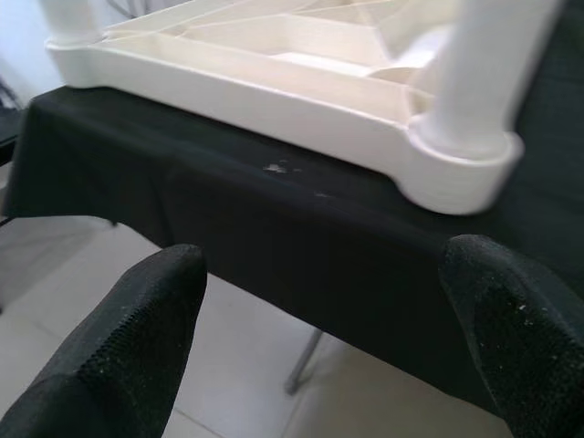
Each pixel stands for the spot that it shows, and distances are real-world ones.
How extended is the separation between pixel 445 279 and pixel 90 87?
1.078 feet

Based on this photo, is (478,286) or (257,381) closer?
(478,286)

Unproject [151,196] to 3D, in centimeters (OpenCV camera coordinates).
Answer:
(-11.4, -1.5, 28.6)

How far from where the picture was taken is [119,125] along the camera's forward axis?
0.928 feet

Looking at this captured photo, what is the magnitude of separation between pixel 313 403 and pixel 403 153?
2.573ft

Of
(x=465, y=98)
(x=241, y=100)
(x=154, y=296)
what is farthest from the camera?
(x=241, y=100)

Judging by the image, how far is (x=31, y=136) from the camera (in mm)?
310

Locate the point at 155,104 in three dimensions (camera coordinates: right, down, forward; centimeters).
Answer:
(-11.9, -9.4, 30.9)

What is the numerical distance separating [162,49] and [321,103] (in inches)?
7.01

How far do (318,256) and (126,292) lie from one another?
166 millimetres

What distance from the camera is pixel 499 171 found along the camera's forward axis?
0.187 meters

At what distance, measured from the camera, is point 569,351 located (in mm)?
59

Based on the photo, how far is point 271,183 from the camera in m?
0.226

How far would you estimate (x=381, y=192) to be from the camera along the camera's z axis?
8.54 inches

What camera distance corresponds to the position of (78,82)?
1.015ft

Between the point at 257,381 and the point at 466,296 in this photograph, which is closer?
the point at 466,296

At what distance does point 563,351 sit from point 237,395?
903 millimetres

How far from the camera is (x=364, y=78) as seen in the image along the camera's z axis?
0.809 feet

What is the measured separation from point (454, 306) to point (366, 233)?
0.108 metres

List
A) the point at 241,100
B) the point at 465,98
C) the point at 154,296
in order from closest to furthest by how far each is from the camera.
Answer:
the point at 154,296 < the point at 465,98 < the point at 241,100

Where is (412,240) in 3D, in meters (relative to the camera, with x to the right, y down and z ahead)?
(0.059, 0.013, 0.190)

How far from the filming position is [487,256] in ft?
0.267

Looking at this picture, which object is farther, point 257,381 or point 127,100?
point 257,381
